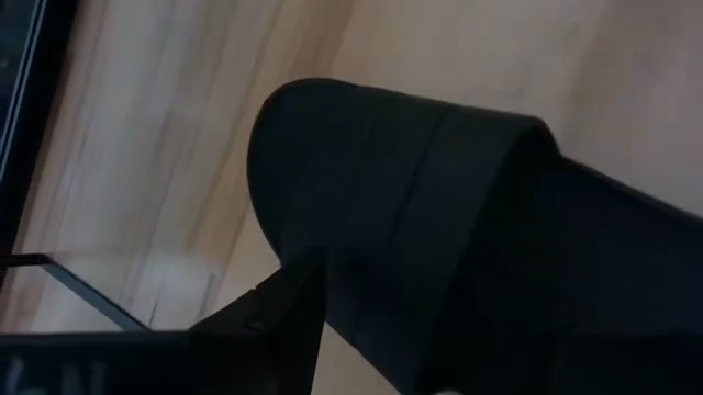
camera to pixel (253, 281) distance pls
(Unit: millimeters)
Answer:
198 millimeters
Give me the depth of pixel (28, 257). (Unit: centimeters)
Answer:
30.5 centimeters
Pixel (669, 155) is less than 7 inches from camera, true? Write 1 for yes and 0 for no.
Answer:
1
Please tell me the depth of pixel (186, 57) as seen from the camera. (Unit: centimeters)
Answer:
23.7 centimeters
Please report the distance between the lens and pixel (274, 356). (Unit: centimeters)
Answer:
5.7 centimeters
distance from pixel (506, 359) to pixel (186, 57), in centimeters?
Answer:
25.4 centimeters
